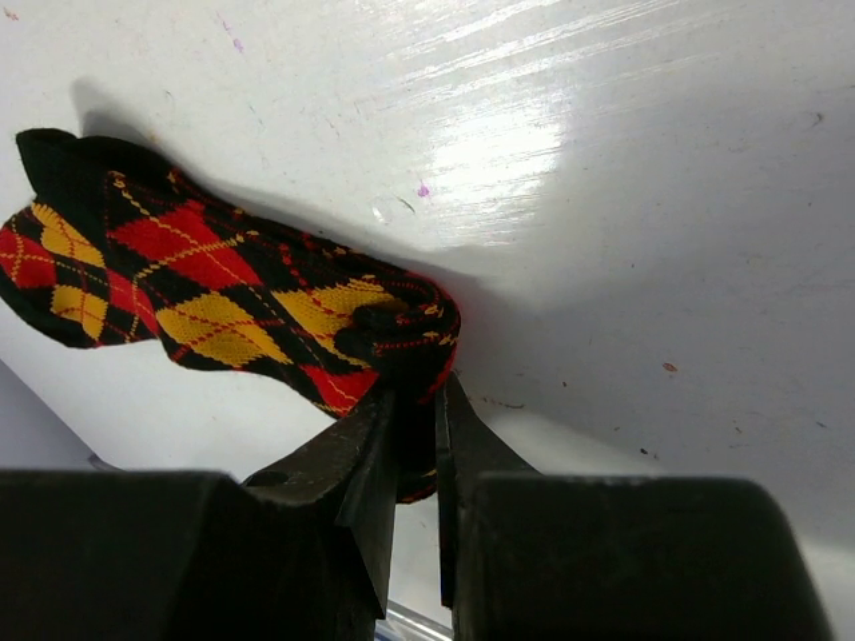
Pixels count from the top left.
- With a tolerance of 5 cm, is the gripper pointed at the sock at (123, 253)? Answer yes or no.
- No
